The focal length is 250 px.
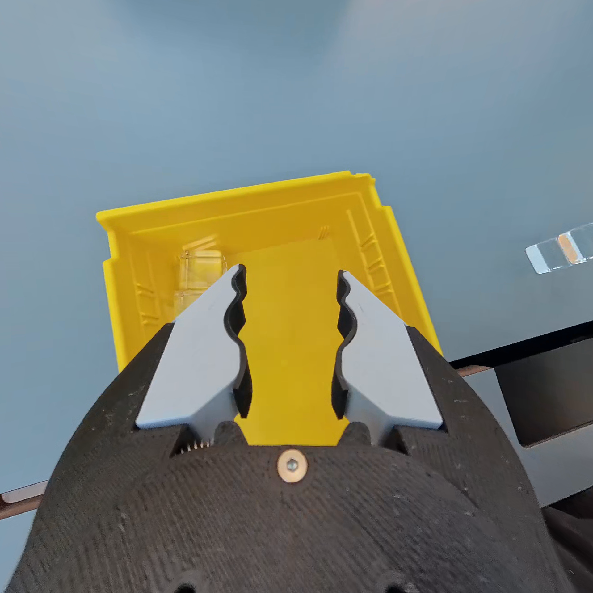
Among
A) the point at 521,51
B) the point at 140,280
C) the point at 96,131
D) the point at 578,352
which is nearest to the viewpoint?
the point at 140,280

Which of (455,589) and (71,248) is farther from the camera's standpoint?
(71,248)

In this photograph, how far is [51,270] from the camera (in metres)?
0.25

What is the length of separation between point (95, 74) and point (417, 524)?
469mm

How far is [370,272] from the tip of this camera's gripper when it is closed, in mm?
112

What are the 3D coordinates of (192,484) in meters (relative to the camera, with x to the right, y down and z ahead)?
(-0.020, 0.036, 0.047)

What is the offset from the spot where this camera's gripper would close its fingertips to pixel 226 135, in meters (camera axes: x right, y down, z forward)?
(-0.086, -0.182, 0.151)

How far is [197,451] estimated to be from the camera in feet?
0.17

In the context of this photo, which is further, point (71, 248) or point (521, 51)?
point (521, 51)

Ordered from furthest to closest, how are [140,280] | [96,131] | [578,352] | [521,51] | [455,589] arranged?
[521,51] > [578,352] > [96,131] > [140,280] > [455,589]

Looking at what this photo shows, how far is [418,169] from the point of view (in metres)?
0.33

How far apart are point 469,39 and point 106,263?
1.912ft

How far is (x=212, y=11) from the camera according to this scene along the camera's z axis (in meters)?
0.33

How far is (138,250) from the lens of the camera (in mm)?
204

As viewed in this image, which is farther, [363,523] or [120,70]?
[120,70]

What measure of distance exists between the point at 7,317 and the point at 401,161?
47.4 centimetres

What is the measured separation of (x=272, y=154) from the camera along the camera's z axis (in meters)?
0.31

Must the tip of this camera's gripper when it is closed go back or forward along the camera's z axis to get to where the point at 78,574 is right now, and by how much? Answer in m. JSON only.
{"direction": "back", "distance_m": 0.115}

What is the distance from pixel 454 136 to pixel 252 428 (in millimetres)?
457

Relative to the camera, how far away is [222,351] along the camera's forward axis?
0.267 feet

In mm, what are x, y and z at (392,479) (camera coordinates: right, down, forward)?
(19, 36, 48)

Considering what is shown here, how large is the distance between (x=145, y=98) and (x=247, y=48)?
0.15 meters

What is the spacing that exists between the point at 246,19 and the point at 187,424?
0.49 m

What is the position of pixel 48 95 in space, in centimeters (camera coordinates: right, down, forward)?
(-28.1, -22.8, 28.2)

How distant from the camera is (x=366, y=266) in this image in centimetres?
24.3

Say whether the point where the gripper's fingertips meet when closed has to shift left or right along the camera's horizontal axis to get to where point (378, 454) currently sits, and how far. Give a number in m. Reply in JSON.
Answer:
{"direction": "right", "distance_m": 0.017}

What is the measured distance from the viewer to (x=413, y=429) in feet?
0.20
